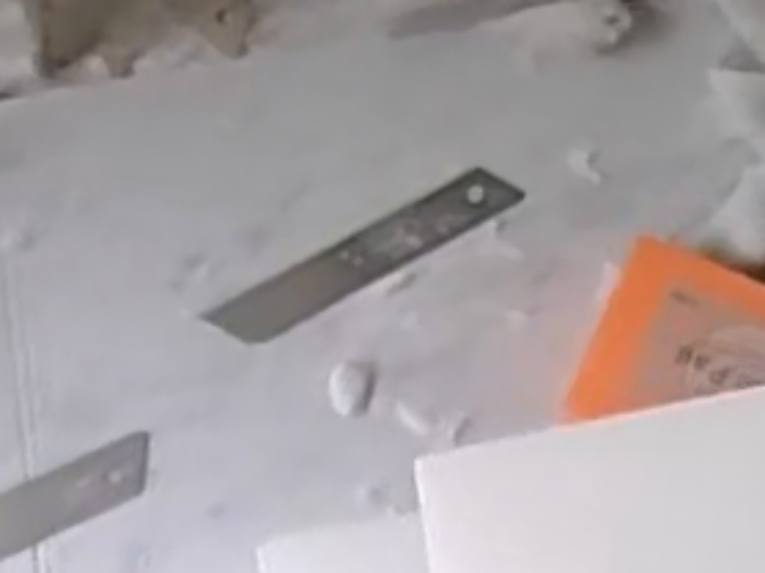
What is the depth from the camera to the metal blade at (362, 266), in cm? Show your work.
Edges: (226, 332), (508, 181)
Real size across the line of sight ≈ 10.0 cm
Apparent size = sqrt((508 - 226)^2 + (332 - 181)^2) = 320 px
Focal length ≈ 1640 px
Distance = focal length * real size / apparent size = 1640 * 10.0 / 320 = 51.2 cm
